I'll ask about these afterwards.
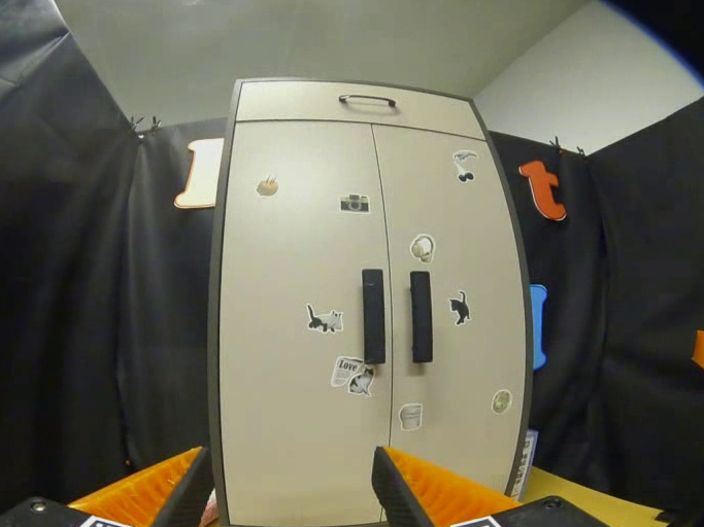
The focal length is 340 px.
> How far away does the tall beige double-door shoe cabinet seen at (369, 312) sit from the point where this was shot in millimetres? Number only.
433
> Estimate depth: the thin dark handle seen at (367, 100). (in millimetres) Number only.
595
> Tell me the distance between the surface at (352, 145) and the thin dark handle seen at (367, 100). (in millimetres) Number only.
153
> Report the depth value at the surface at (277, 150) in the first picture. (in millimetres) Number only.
523
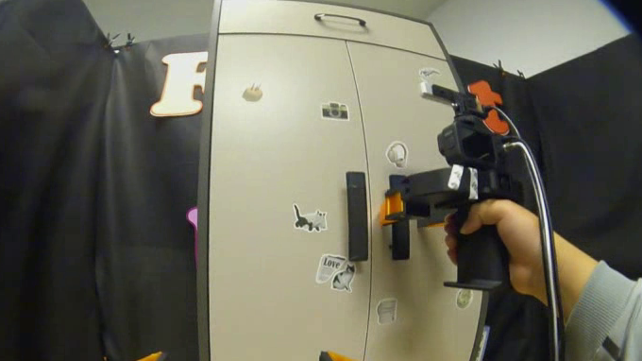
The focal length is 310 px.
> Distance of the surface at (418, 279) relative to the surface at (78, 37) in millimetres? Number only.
1072
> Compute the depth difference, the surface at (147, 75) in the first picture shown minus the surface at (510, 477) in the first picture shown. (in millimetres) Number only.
780
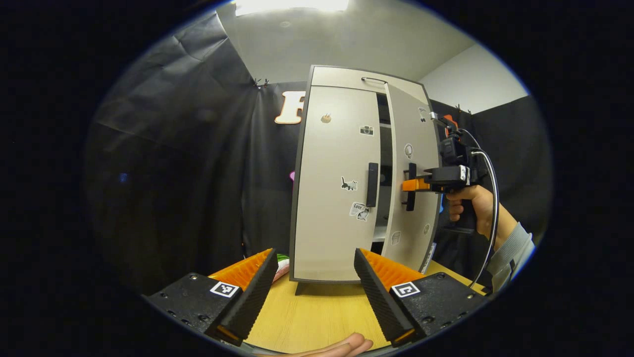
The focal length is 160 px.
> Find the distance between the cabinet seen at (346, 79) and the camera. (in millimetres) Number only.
496
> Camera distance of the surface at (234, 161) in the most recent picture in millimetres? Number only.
808
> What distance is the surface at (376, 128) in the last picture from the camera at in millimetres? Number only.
477
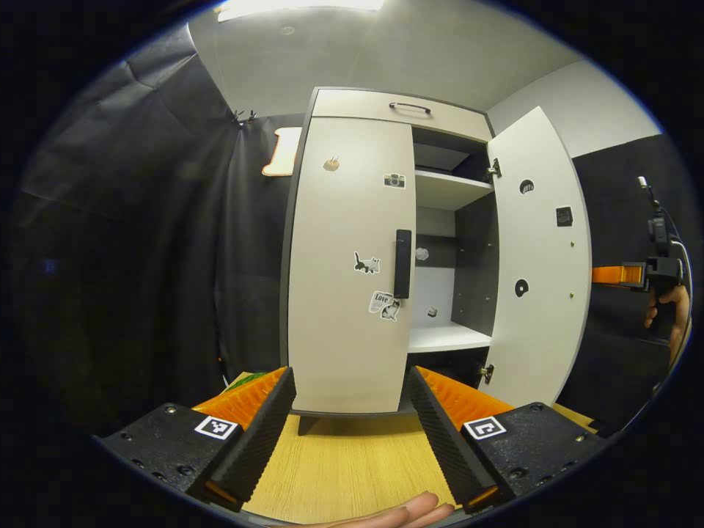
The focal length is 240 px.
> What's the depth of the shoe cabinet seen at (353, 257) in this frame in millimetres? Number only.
456
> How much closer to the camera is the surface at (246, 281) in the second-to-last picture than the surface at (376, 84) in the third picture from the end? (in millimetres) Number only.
456
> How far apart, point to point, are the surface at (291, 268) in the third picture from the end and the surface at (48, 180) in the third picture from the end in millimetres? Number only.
622
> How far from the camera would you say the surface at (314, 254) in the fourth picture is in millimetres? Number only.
453
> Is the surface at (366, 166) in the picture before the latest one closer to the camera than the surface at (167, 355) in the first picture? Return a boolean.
true
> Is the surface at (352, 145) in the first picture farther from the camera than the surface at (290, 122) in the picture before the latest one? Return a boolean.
false
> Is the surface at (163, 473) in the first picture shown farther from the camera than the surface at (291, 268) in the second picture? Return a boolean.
false
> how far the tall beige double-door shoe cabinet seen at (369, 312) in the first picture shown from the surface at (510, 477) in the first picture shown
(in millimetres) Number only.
429
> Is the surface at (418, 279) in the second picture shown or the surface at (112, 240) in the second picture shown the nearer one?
surface at (418, 279) in the second picture shown
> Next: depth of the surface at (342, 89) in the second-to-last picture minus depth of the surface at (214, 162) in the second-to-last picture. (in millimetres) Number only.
-134
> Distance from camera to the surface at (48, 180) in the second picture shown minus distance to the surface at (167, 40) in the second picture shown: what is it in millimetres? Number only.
-440
